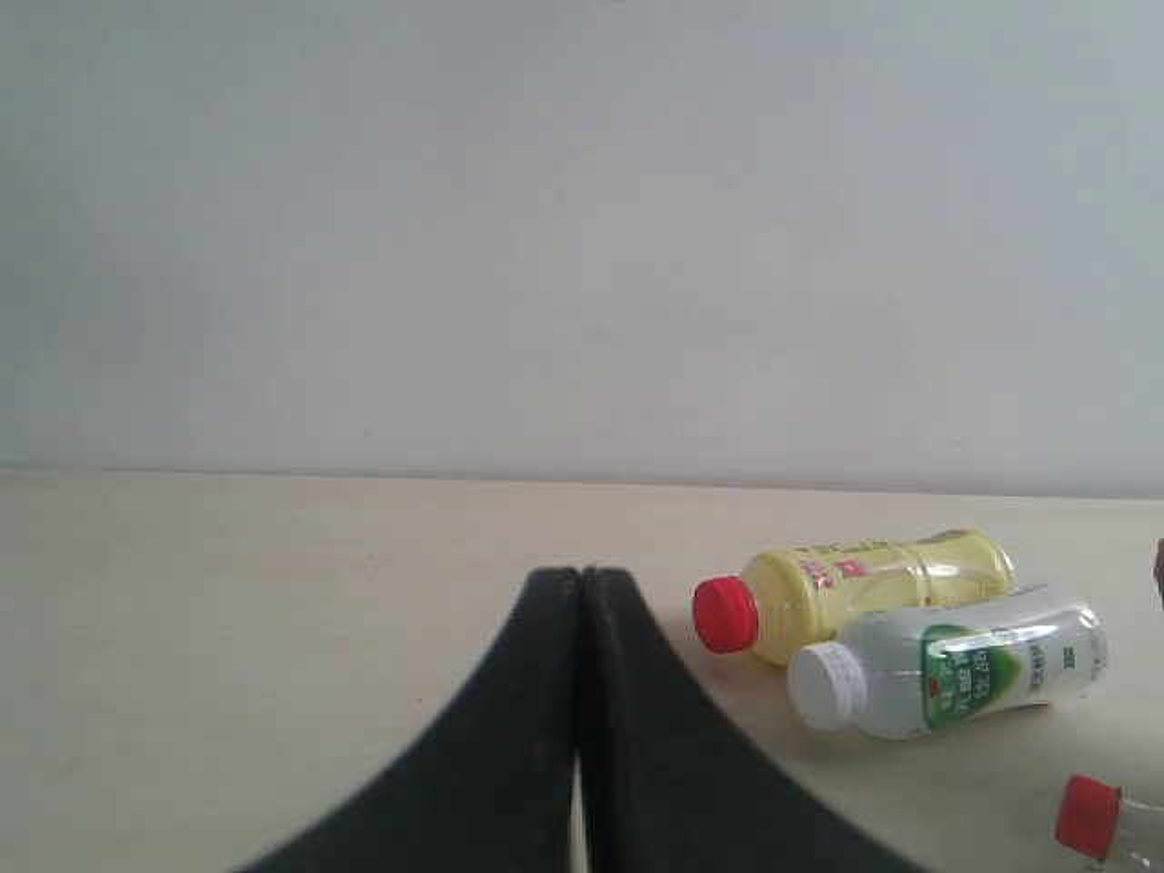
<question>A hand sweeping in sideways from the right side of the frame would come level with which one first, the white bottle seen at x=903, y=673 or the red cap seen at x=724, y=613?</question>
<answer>The white bottle</answer>
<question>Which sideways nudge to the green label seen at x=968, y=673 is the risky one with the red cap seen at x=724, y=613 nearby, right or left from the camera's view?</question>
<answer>Left</answer>
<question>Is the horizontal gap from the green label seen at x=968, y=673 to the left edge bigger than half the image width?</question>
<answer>Yes</answer>
